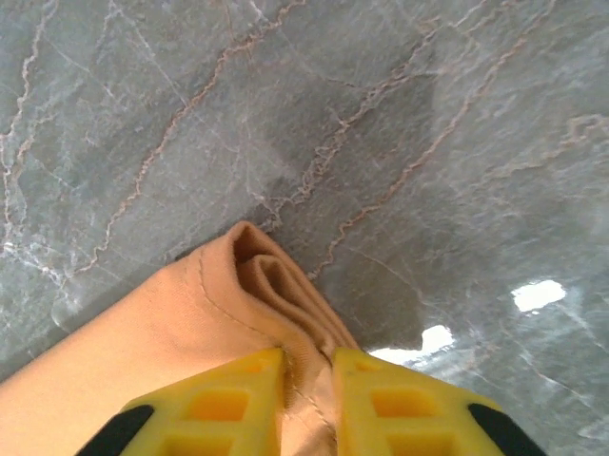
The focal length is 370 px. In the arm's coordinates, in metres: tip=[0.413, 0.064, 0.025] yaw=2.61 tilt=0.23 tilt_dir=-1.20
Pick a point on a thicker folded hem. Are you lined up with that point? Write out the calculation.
Thicker folded hem: pixel (266, 275)
Going straight down, the gripper lands at: (309, 364)
Error right in the picture: about -0.011 m
Error up in the picture: about 0.023 m
Picture right, in the arm's axes = (cos(yaw), sin(yaw)) = (cos(2.61), sin(2.61)) = (-0.862, 0.507)
Picture up, in the arm's axes = (-sin(yaw), cos(yaw)) = (-0.507, -0.862)
Move = error right * picture right + error up * picture up = -0.011 * (-0.862, 0.507) + 0.023 * (-0.507, -0.862) = (-0.002, -0.025) m
New position = tip + move = (0.413, 0.064) + (-0.002, -0.025) = (0.411, 0.039) m
Distance to move = sqrt((-0.002)^2 + (-0.025)^2) = 0.025 m
Lined up (within 0.02 m)? 0.025 >= 0.02, so no
